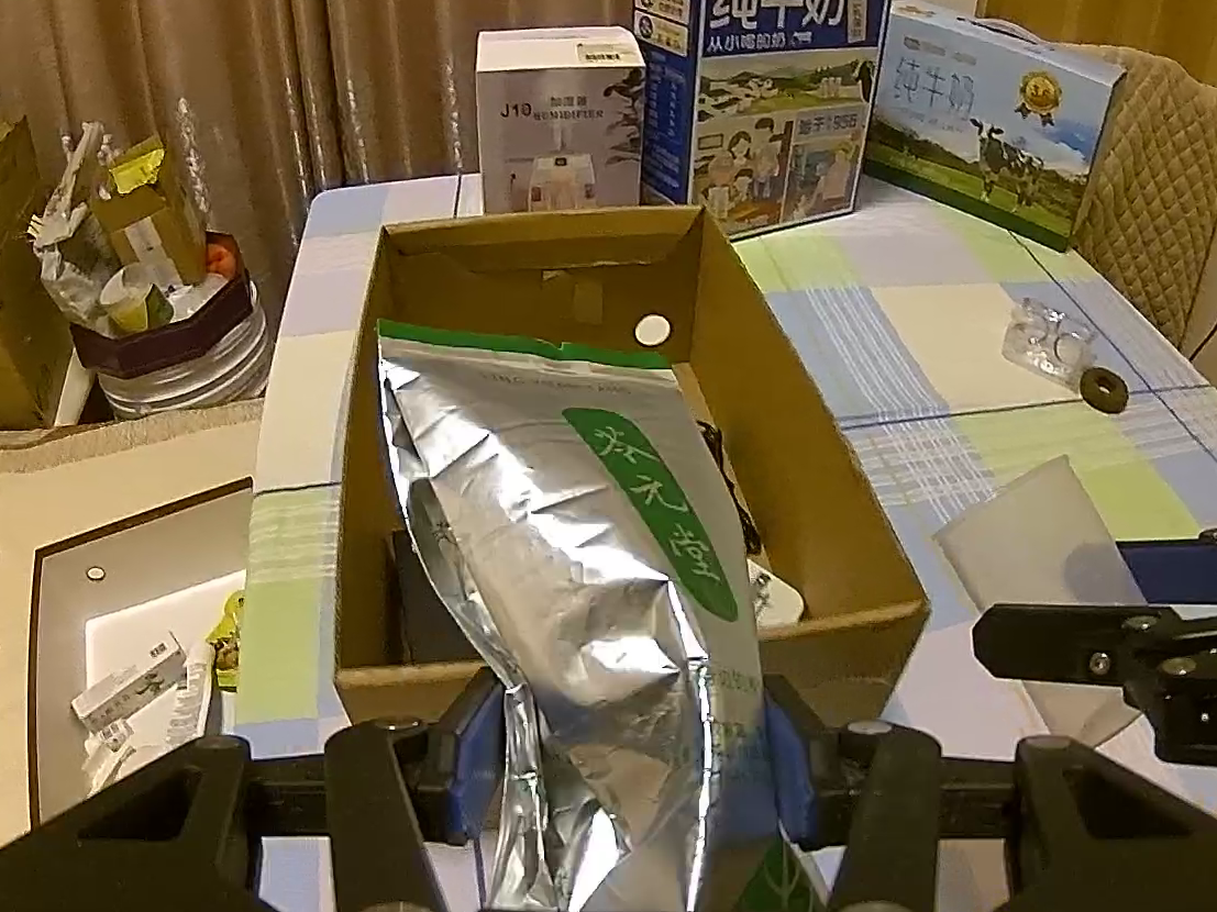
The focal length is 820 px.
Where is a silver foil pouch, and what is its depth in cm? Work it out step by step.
Location: (570, 515)
Edge pixels: (467, 635), (745, 572)
Span in the image = √((745 - 467)² + (635 - 572)²) = 285 px
True span ≈ 5.2 cm
Depth = focal length × true span / span in the image = 820 × 5.2 / 285 = 15.0 cm
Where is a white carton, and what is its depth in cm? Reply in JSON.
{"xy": [557, 95], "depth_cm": 59.5}
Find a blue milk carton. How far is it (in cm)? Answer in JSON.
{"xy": [759, 34], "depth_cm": 59.8}
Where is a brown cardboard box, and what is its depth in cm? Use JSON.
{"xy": [563, 273], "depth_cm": 52.7}
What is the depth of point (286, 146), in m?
1.513
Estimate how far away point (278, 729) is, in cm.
37.4
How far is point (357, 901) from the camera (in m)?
0.063
